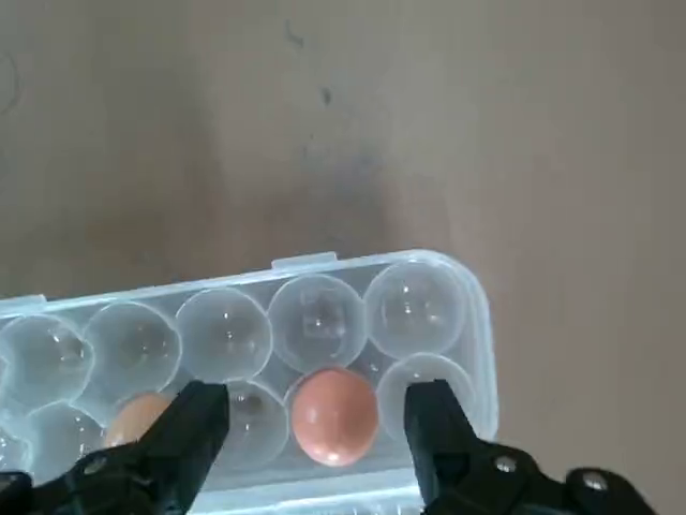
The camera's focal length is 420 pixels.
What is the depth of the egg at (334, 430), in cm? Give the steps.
Actual span ≈ 4.3 cm
Edge pixels: (334, 369), (334, 466)
Span in pixels = 466 − 369 = 97 px
Depth = focal length × actual span ÷ span in pixels = 420 × 4.3 ÷ 97 = 18.6 cm
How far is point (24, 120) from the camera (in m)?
0.223
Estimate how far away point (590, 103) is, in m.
0.214
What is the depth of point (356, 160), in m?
0.221
